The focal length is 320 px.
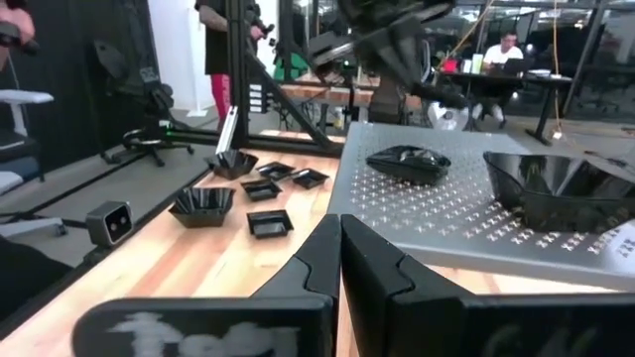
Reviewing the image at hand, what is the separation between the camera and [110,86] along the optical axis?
8.479ft

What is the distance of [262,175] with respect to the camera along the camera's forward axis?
65.3 cm

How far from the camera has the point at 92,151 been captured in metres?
2.604

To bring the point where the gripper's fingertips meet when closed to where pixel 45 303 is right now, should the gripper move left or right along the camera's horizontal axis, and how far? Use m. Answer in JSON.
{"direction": "left", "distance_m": 0.296}

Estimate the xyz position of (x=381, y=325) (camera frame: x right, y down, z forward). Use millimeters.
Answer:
(14, 31, 68)

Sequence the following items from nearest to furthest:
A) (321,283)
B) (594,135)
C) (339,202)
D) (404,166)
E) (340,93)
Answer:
(321,283) < (339,202) < (404,166) < (340,93) < (594,135)

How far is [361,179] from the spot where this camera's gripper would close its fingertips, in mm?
180

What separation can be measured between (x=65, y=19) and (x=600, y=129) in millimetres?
5498

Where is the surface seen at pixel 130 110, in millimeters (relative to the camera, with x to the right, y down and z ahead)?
(-1673, -603, 2868)

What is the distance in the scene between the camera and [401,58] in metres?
0.351

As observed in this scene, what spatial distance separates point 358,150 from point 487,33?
13.753 feet

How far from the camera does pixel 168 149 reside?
9.821 feet

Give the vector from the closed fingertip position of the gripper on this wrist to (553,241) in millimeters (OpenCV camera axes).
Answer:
(144, 23, 100)

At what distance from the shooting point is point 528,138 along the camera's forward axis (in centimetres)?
373.7

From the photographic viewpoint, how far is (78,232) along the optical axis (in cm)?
174.7

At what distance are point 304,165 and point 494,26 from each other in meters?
4.008

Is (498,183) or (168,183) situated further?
(168,183)

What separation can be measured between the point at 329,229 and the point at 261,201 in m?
0.482

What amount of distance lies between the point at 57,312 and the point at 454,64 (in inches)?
158.34

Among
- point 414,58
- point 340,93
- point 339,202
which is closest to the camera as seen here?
point 339,202

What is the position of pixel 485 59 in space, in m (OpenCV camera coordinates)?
(1.888, -1.324, 3.595)

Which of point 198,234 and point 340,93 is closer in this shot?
point 198,234

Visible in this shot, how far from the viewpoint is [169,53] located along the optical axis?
3.317m

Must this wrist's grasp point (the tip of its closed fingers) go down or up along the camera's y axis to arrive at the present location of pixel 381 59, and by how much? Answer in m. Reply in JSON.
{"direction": "up", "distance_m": 0.151}

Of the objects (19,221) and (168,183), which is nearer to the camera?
(19,221)

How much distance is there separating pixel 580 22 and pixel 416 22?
468.8 centimetres

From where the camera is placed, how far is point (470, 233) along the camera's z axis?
0.216 m
